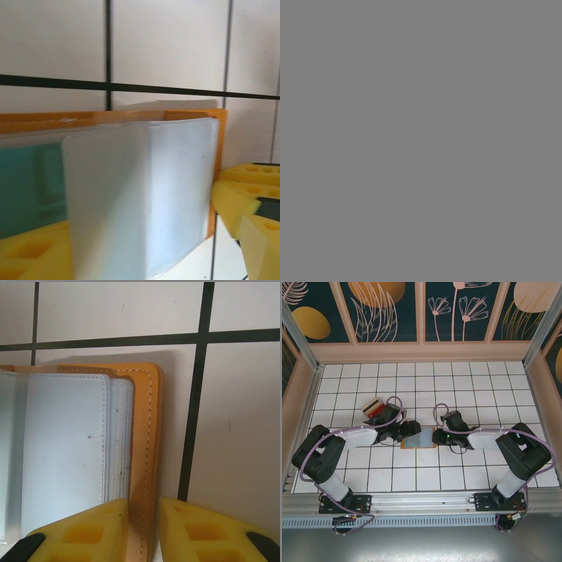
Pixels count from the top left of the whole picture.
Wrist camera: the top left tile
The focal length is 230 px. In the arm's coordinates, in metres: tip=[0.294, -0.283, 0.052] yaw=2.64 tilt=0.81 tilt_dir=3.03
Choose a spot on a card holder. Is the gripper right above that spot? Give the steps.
Card holder: at (39, 123)
Spot straight below the gripper: (135, 206)
Gap right in the picture ≈ -0.033 m
Gap up in the picture ≈ 0.041 m
Picture right, in the arm's axes = (cos(yaw), sin(yaw)) = (cos(2.64), sin(2.64)) = (-0.877, 0.481)
Picture up, in the arm's axes = (-sin(yaw), cos(yaw)) = (-0.481, -0.877)
Move = gap right * picture right + gap up * picture up = -0.033 * (-0.877, 0.481) + 0.041 * (-0.481, -0.877) = (0.009, -0.052) m
Target = tip + move = (0.294, -0.283) + (0.009, -0.052) = (0.303, -0.335) m
Length of the move = sqrt(0.009^2 + (-0.052)^2) = 0.053 m
Lined up (within 0.02 m)? 0.053 >= 0.02, so no
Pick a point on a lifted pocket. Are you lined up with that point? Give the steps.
Lifted pocket: at (138, 192)
Spot straight below the gripper: (135, 206)
Gap right in the picture ≈ 0.002 m
Gap up in the picture ≈ 0.006 m
Picture right, in the arm's axes = (cos(yaw), sin(yaw)) = (cos(2.64), sin(2.64)) = (-0.877, 0.481)
Picture up, in the arm's axes = (-sin(yaw), cos(yaw)) = (-0.481, -0.877)
Move = gap right * picture right + gap up * picture up = 0.002 * (-0.877, 0.481) + 0.006 * (-0.481, -0.877) = (-0.005, -0.004) m
Target = tip + move = (0.294, -0.283) + (-0.005, -0.004) = (0.289, -0.287) m
Length of the move = sqrt((-0.005)^2 + (-0.004)^2) = 0.006 m
Lined up (within 0.02 m)? 0.006 < 0.02, so yes
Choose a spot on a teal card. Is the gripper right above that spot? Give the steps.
Teal card: at (21, 186)
Spot straight below the gripper: (135, 206)
Gap right in the picture ≈ -0.043 m
Gap up in the picture ≈ 0.018 m
Picture right, in the arm's axes = (cos(yaw), sin(yaw)) = (cos(2.64), sin(2.64)) = (-0.877, 0.481)
Picture up, in the arm's axes = (-sin(yaw), cos(yaw)) = (-0.481, -0.877)
Move = gap right * picture right + gap up * picture up = -0.043 * (-0.877, 0.481) + 0.018 * (-0.481, -0.877) = (0.029, -0.036) m
Target = tip + move = (0.294, -0.283) + (0.029, -0.036) = (0.323, -0.319) m
Length of the move = sqrt(0.029^2 + (-0.036)^2) = 0.046 m
Lined up (within 0.02 m)? 0.046 >= 0.02, so no
